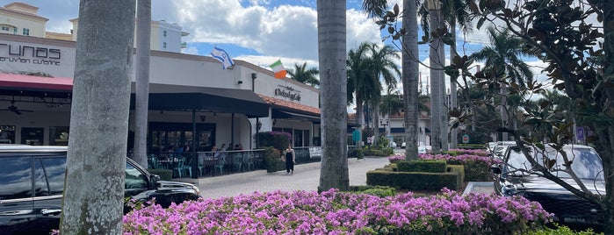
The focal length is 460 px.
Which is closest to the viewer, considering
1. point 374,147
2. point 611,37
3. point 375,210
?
point 611,37

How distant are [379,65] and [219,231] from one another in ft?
136

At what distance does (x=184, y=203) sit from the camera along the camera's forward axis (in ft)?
18.4

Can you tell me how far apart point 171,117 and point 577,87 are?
878 inches

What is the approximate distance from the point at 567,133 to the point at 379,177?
11.3 m

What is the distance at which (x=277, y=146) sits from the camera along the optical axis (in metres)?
25.3

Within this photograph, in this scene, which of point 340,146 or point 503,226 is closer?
point 503,226

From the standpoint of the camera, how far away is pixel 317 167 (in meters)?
28.3

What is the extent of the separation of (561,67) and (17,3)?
8059 cm

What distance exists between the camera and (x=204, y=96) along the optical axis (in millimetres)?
17531

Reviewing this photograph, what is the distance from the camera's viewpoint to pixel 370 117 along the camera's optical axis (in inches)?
3044

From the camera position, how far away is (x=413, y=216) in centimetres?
452

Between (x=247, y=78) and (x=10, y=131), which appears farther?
(x=247, y=78)

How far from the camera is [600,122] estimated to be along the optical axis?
338 cm

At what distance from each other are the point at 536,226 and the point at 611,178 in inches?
66.2

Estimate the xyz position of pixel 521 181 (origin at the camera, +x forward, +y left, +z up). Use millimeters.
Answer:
(8398, -3913, -1163)

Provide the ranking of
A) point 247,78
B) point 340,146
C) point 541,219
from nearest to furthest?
point 541,219 → point 340,146 → point 247,78

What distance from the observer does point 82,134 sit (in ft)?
8.87

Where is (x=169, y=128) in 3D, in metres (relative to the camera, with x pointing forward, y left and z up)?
(24.38, 7.31, -0.58)

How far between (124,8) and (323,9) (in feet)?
18.0

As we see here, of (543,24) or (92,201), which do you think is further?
(543,24)

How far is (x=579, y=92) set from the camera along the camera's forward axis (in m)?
3.92

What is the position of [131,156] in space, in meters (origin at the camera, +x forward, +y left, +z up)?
(17.97, 6.86, -1.53)
